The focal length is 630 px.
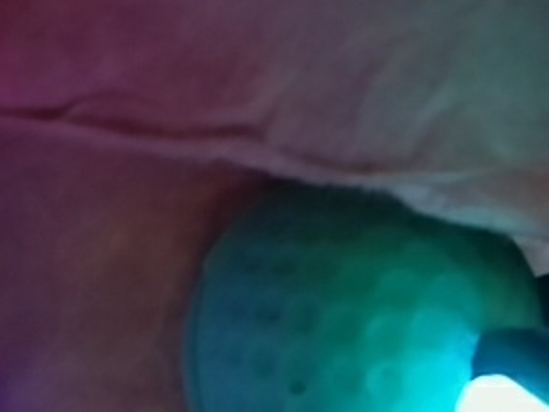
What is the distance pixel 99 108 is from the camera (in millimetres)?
86

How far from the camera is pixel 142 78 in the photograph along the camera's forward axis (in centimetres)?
8.6

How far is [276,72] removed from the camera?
90 mm

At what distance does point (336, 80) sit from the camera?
9.1cm

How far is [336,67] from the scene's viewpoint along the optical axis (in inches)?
3.58

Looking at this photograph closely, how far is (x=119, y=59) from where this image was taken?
0.085 m

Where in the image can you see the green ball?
(346, 360)

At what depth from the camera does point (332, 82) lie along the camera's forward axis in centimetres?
9.1
